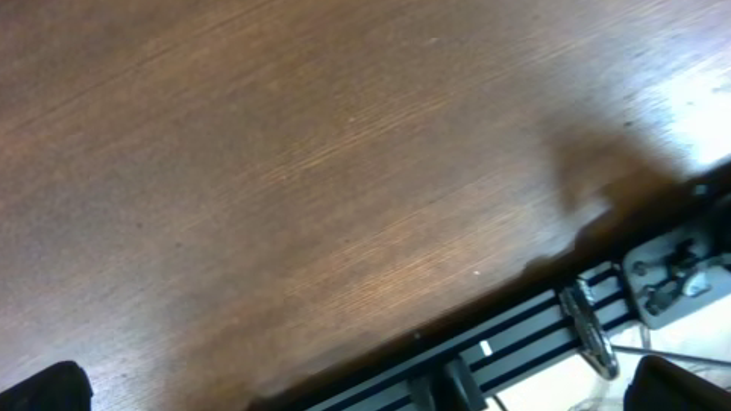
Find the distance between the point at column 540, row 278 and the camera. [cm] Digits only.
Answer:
36.6
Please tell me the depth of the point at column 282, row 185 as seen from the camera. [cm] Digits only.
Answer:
33.7
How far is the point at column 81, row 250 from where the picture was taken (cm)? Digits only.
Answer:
33.8
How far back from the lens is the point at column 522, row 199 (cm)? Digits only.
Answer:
35.0
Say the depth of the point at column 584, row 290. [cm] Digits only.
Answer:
34.3
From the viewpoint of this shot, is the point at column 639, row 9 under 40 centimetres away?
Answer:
yes
